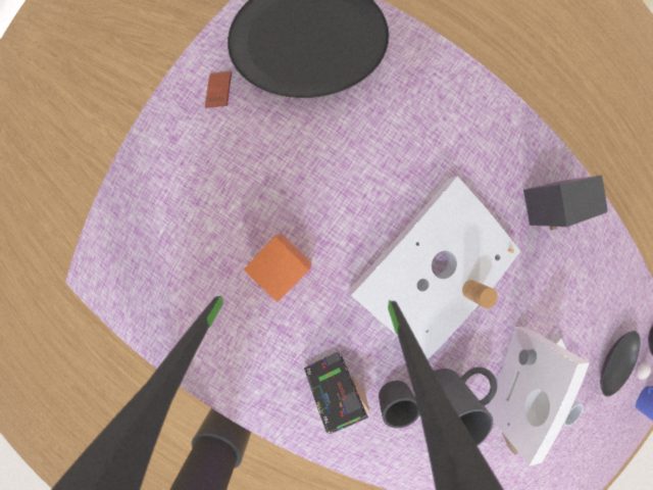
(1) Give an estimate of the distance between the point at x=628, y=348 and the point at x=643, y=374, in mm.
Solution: 133
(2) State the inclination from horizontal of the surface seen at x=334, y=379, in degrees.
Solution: 50
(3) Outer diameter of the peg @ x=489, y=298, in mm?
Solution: 25
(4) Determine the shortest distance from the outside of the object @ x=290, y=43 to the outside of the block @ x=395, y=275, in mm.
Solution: 169
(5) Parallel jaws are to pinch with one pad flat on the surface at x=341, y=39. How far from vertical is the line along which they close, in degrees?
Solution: 0
